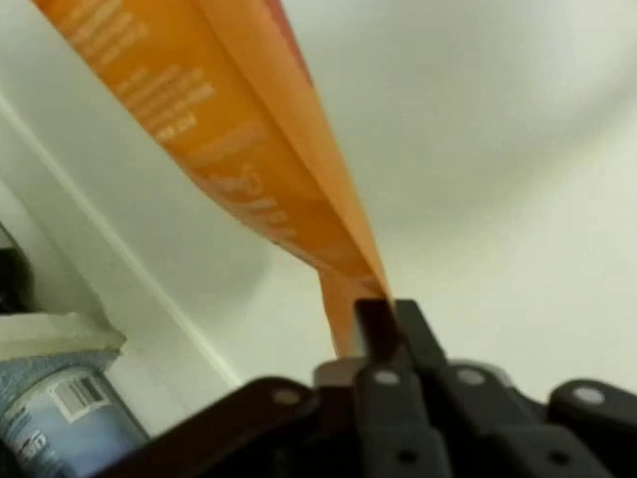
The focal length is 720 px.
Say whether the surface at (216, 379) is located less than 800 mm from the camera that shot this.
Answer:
Yes.
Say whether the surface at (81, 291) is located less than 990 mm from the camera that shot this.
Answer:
Yes.
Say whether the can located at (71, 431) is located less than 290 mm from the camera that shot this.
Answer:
No.
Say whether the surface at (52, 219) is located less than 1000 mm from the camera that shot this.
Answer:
Yes.
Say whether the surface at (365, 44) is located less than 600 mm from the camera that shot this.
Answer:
Yes.
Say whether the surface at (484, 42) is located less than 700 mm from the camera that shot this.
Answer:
Yes.
